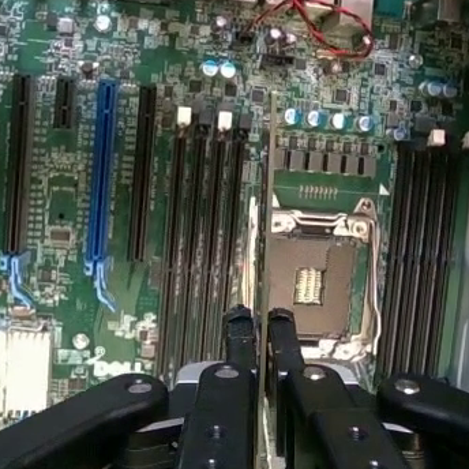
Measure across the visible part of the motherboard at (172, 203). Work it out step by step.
Physical size ≈ 19.6 cm
Edges: (172, 4), (172, 378)
Size in the image = 378 - 4 = 374 px
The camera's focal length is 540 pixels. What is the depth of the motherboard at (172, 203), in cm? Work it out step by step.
Distance from the camera = focal length × physical size / size in the image = 540 × 19.6 / 374 = 28.3 cm
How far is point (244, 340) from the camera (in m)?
0.14
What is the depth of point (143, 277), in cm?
28.2
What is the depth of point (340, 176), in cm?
29.4
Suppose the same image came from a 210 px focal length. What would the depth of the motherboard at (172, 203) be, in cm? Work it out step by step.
Distance from the camera = focal length × physical size / size in the image = 210 × 19.6 / 374 = 11.0 cm
